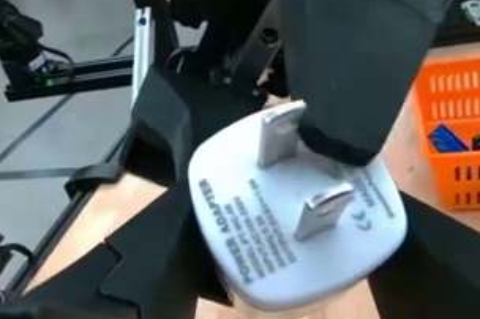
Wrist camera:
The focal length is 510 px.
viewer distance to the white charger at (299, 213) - 80 millimetres.
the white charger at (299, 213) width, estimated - 31 millimetres.
